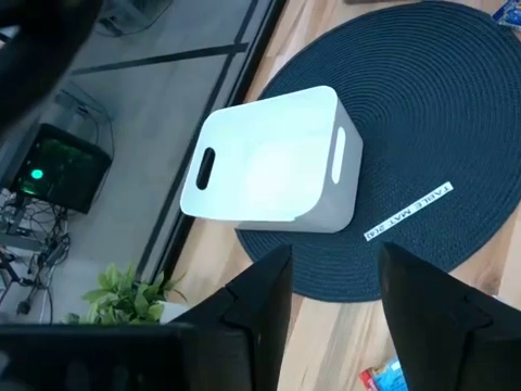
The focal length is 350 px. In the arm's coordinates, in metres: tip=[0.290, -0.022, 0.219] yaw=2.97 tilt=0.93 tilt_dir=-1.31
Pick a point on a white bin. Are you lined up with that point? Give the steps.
White bin: at (276, 163)
Going straight down, the gripper lands at: (458, 330)
Gap right in the image ≈ -0.180 m
Gap up in the image ≈ 0.213 m
Image right, in the arm's axes = (cos(yaw), sin(yaw)) = (cos(2.97), sin(2.97)) = (-0.985, 0.171)
Image up, in the arm's axes = (-sin(yaw), cos(yaw)) = (-0.171, -0.985)
Move = gap right · image right + gap up · image up = -0.180 · (-0.985, 0.171) + 0.213 · (-0.171, -0.985) = (0.141, -0.241) m
Target = tip + move = (0.290, -0.022) + (0.141, -0.241) = (0.431, -0.263) m
Length of the move = √(0.141² + (-0.241)²) = 0.279 m
Lined up (within 0.02 m)? 0.279 ≥ 0.02, so no
